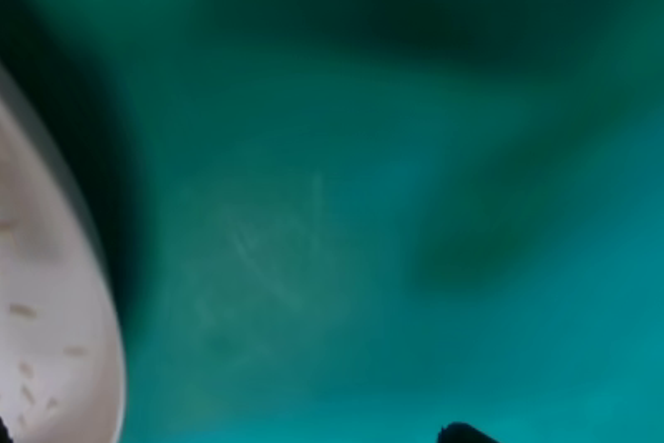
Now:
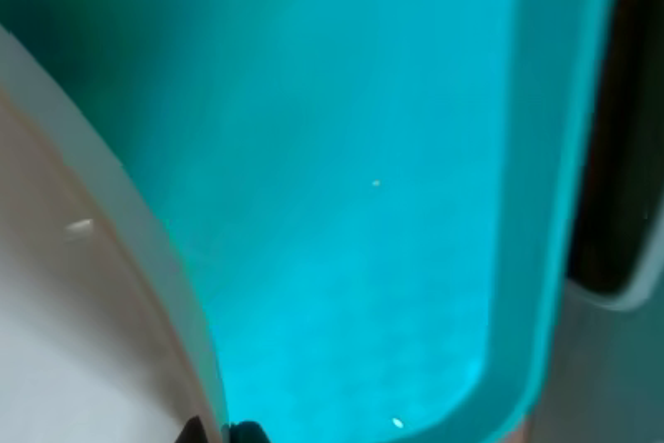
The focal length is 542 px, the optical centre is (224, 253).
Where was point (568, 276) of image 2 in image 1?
out of view
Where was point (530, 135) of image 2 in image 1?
out of view
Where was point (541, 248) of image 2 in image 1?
out of view
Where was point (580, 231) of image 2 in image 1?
out of view
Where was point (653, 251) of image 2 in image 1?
out of view
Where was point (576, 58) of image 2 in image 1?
out of view
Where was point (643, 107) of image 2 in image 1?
out of view
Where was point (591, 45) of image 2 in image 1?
out of view
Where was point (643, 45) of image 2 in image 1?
out of view
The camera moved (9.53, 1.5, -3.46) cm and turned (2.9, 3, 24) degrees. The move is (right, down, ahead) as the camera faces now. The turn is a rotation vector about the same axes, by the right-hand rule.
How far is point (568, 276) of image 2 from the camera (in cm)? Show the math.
In image 1: out of view, so can't triangulate
Depth by eye ≈ 18.8 cm
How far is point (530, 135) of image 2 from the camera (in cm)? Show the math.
In image 1: out of view, so can't triangulate
Depth by eye ≈ 15.8 cm
